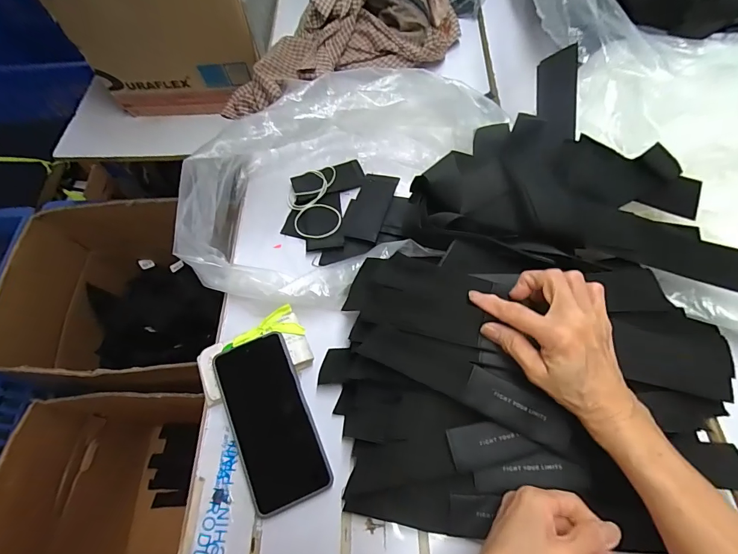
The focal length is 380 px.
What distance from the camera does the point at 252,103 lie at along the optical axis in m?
0.61

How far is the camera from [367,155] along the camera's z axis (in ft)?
1.91

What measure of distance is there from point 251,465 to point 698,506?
36.0cm

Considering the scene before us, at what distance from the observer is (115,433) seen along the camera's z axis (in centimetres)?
91.7

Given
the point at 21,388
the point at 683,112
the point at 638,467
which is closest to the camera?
the point at 638,467

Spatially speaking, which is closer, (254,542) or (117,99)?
(254,542)

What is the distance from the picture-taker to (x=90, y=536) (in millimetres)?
837

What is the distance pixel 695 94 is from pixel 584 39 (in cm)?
12.9

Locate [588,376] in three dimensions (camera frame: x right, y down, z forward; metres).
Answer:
(0.172, 0.078, 0.298)

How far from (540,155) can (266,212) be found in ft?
1.16

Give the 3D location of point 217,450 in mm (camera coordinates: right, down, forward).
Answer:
(-158, 182, 397)

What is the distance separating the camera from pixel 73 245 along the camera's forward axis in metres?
0.95

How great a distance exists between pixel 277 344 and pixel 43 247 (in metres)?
0.80

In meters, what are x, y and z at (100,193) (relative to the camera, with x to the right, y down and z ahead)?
(-0.842, -0.262, 1.192)

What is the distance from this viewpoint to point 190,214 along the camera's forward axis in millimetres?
421

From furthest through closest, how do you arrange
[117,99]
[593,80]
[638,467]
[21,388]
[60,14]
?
1. [21,388]
2. [117,99]
3. [60,14]
4. [593,80]
5. [638,467]

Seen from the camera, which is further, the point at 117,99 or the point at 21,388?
the point at 21,388

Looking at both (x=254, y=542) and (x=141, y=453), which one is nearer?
(x=254, y=542)

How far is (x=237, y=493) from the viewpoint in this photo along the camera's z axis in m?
0.38

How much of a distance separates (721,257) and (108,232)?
1255 mm

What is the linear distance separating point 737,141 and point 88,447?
1218mm

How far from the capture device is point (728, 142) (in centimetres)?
37.2

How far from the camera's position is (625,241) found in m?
0.41
